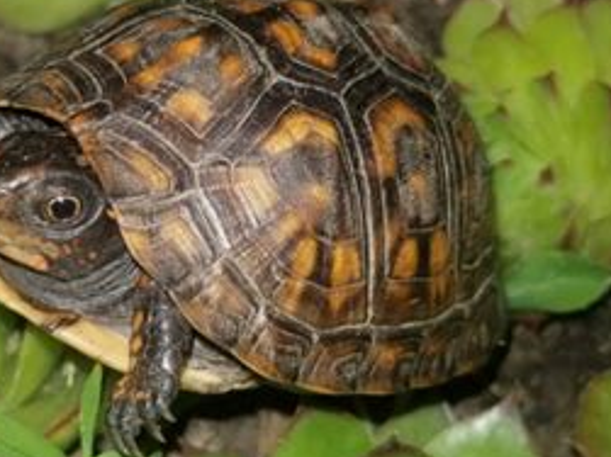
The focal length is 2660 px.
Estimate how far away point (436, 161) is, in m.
0.34
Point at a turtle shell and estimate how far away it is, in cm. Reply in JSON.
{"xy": [288, 181], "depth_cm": 33.1}
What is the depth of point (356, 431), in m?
0.34
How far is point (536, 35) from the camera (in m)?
0.38
